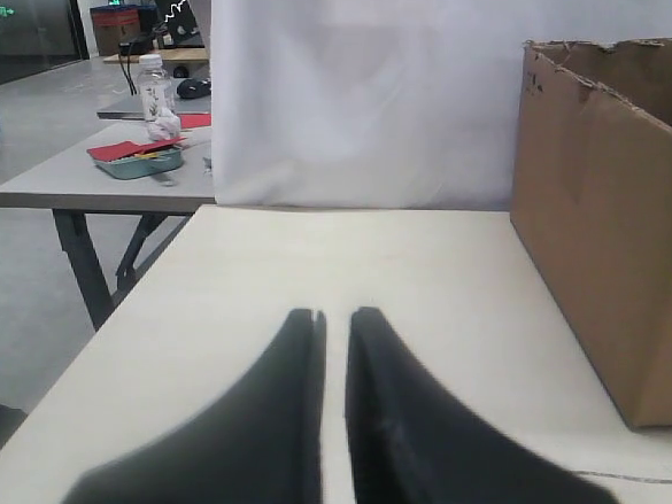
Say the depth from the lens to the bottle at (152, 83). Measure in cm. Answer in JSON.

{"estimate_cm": 125.9}

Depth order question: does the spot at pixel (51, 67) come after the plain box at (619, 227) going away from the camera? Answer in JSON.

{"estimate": true}

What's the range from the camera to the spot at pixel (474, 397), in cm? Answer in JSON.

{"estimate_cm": 43.4}

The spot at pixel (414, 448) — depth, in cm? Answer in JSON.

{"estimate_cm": 6.6}

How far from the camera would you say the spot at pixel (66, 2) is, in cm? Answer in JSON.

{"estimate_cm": 553.1}

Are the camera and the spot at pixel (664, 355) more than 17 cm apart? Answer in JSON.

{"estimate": true}

